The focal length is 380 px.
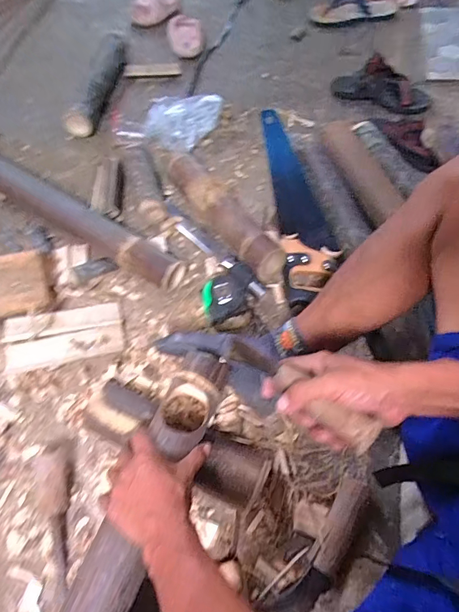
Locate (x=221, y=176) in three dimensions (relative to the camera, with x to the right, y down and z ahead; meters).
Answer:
(-0.019, -0.297, 0.867)

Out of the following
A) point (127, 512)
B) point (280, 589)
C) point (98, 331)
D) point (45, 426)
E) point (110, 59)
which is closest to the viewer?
point (127, 512)

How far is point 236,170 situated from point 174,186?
0.495ft

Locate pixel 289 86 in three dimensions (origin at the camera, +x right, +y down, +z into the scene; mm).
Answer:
(164, -600, 1036)

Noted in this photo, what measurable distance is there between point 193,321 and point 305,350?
0.227 meters

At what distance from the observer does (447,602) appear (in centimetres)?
33.8

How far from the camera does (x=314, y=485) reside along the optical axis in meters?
0.569

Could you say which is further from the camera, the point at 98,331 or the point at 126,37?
the point at 126,37

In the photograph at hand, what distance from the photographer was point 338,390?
0.360m

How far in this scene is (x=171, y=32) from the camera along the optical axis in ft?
3.500

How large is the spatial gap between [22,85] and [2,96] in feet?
0.193

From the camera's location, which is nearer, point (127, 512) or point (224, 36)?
point (127, 512)

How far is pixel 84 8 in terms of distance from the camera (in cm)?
115.9

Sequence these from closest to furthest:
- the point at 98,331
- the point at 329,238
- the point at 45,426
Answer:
1. the point at 45,426
2. the point at 98,331
3. the point at 329,238

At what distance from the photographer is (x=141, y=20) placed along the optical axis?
112.0 cm

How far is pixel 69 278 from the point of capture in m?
0.690

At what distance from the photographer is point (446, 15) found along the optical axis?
1148 millimetres

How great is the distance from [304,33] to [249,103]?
32.6 cm

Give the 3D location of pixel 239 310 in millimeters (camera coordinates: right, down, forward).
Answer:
(19, 9, 675)

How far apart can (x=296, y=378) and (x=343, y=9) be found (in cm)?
121.4

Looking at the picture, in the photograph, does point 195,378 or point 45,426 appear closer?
point 195,378

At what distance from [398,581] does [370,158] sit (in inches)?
29.85

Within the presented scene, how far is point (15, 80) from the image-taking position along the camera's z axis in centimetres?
90.6
